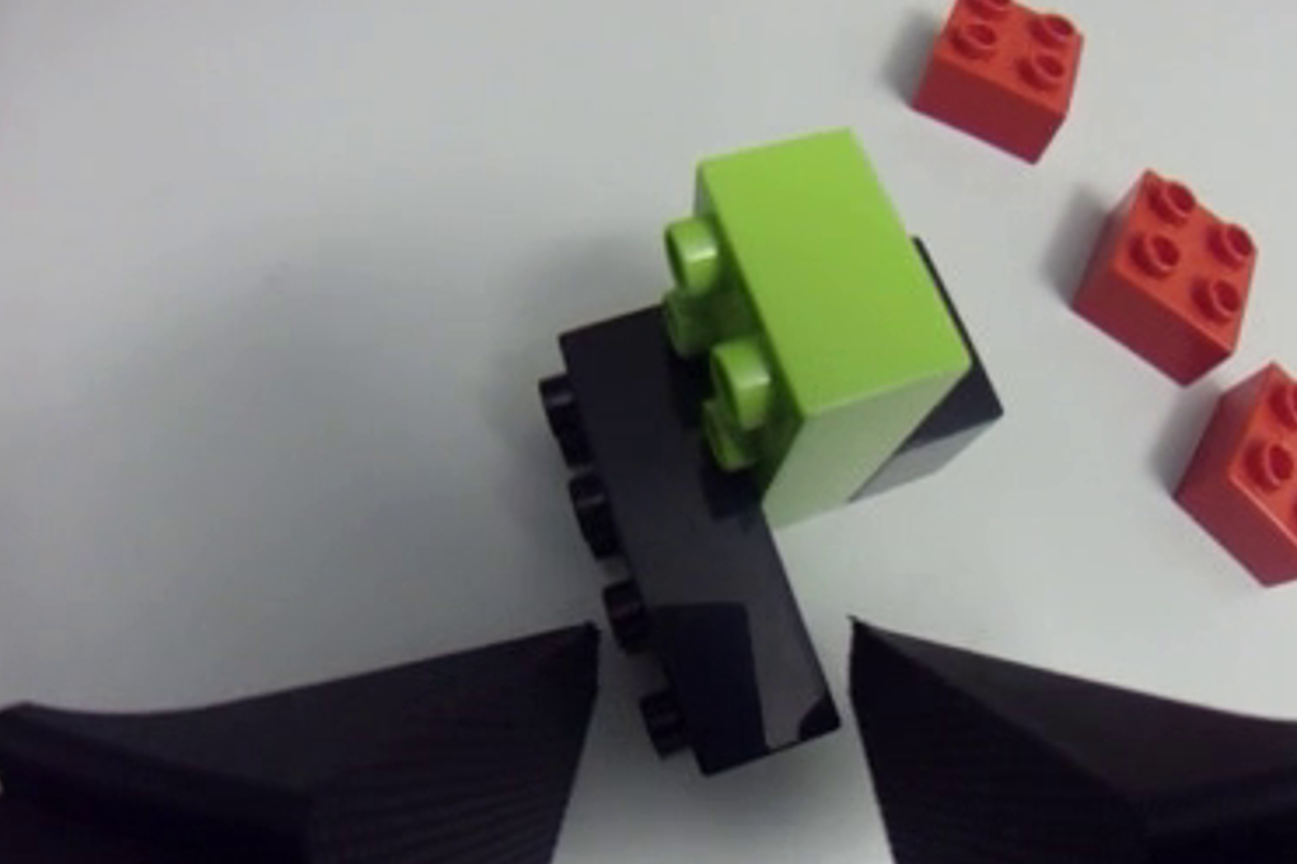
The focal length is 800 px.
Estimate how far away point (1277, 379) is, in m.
0.133
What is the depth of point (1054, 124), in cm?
15.1
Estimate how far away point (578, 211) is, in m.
0.151
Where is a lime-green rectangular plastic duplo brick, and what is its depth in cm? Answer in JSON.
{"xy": [802, 302], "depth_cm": 7.8}
